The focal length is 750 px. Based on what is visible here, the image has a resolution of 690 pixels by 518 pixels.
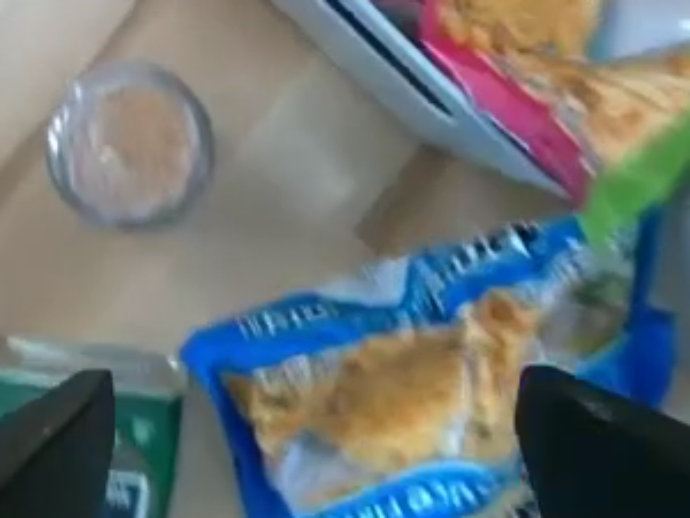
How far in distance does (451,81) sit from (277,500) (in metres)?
0.120

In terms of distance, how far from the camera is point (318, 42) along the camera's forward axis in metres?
0.217

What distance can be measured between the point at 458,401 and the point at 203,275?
0.090m

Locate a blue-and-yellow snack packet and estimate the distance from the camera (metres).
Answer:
[394,420], 0.178 metres

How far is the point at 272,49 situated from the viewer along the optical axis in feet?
0.725

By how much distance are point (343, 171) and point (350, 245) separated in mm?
23

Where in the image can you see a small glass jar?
(129, 146)

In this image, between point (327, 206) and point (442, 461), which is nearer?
point (442, 461)

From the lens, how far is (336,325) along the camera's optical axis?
6.91 inches

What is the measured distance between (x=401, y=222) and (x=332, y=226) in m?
0.022

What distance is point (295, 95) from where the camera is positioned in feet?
0.737

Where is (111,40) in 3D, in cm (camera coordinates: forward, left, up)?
(21.0, 6.8, 6.3)

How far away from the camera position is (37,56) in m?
0.205

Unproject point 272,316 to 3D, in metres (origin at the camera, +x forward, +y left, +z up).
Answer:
(0.178, 0.018, -0.014)

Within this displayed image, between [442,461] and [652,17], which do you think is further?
[442,461]

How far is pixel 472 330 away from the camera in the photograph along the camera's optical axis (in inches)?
6.75

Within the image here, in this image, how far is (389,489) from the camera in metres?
0.190

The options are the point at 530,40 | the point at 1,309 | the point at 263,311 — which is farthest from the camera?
the point at 1,309

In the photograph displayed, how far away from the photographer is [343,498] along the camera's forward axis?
192 mm
